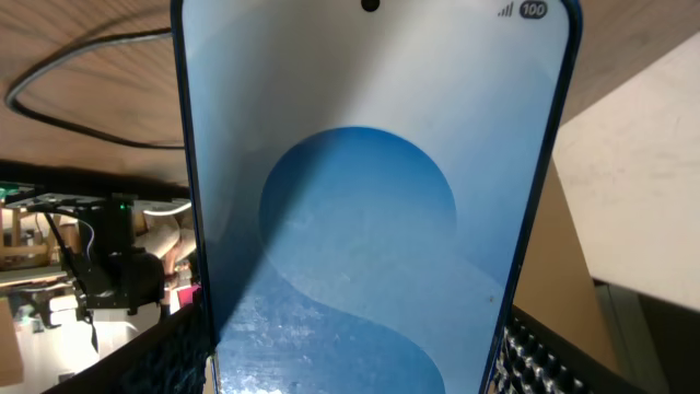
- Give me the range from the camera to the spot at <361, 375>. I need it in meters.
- 0.094 m.
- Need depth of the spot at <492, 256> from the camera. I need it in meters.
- 0.079 m.
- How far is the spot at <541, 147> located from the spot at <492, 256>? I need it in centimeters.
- 2.6 cm.
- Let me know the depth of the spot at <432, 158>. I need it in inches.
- 2.8 in.
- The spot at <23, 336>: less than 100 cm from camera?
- Nope.
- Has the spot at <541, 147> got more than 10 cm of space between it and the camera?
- Nope.
